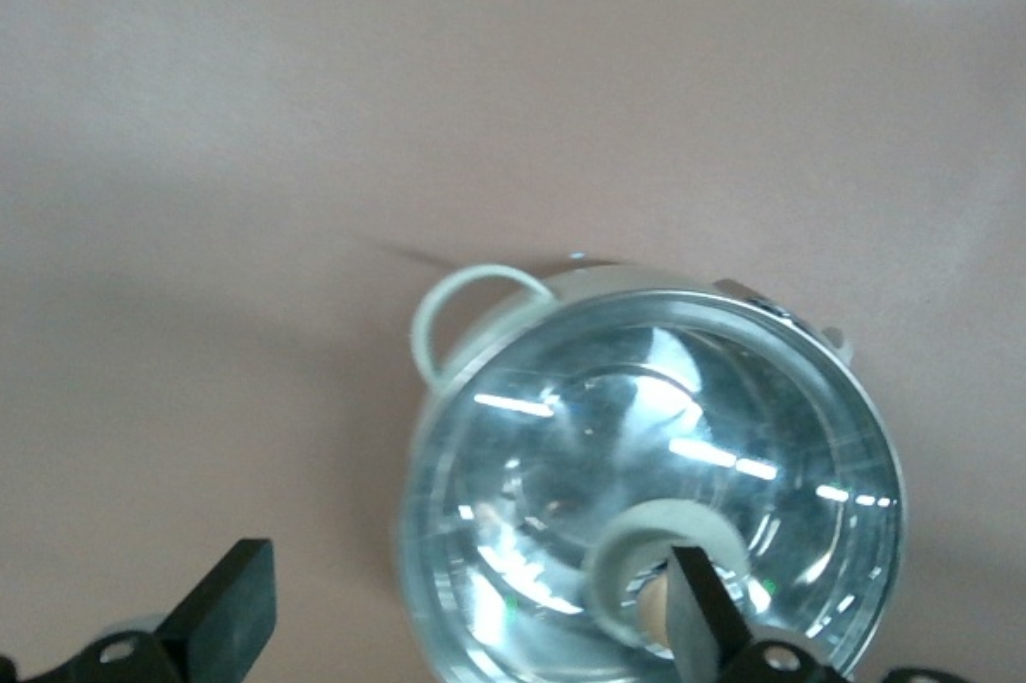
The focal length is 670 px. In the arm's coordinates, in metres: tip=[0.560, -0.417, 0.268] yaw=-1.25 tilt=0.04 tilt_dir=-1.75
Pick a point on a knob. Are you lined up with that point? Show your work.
Knob: at (645, 606)
Where the gripper would land: (482, 422)
Gap right in the picture ≈ 0.061 m
Gap up in the picture ≈ -0.051 m
Picture right, in the arm's axes = (cos(yaw), sin(yaw)) = (cos(-1.25), sin(-1.25)) = (0.315, -0.949)
Picture up, in the arm's axes = (-sin(yaw), cos(yaw)) = (0.949, 0.315)
Move = gap right · picture right + gap up · picture up = 0.061 · (0.315, -0.949) + (-0.051) · (0.949, 0.315) = (-0.029, -0.074) m
New position = tip + move = (0.560, -0.417) + (-0.029, -0.074) = (0.531, -0.491) m
Distance to move = √((-0.029)² + (-0.074)²) = 0.079 m
Lined up (within 0.02 m)? 0.079 ≥ 0.02, so no
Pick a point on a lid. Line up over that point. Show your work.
Lid: at (647, 426)
Where the gripper would land: (482, 422)
Gap right in the picture ≈ 0.099 m
Gap up in the picture ≈ -0.026 m
Picture right, in the arm's axes = (cos(yaw), sin(yaw)) = (cos(-1.25), sin(-1.25)) = (0.315, -0.949)
Picture up, in the arm's axes = (-sin(yaw), cos(yaw)) = (0.949, 0.315)
Move = gap right · picture right + gap up · picture up = 0.099 · (0.315, -0.949) + (-0.026) · (0.949, 0.315) = (0.007, -0.102) m
New position = tip + move = (0.560, -0.417) + (0.007, -0.102) = (0.567, -0.519) m
Distance to move = √(0.007² + (-0.102)²) = 0.102 m
Lined up before the move (within 0.02 m)? 0.102 ≥ 0.02, so no
